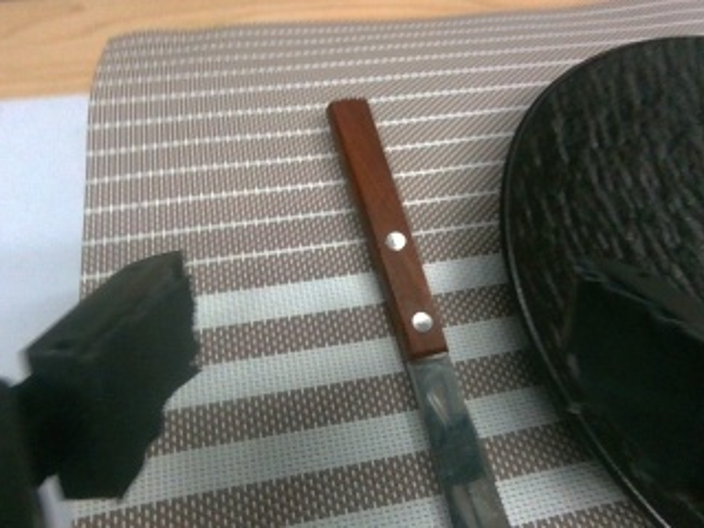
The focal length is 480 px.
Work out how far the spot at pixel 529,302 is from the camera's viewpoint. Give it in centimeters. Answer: 13.2 cm
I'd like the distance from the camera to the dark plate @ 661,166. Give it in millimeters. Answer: 174 mm
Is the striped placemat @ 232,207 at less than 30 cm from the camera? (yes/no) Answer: Yes
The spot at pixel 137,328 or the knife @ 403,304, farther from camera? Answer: The knife @ 403,304
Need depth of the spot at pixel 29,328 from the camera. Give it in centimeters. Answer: 13.9 cm
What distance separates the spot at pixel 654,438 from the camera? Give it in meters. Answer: 0.075 m
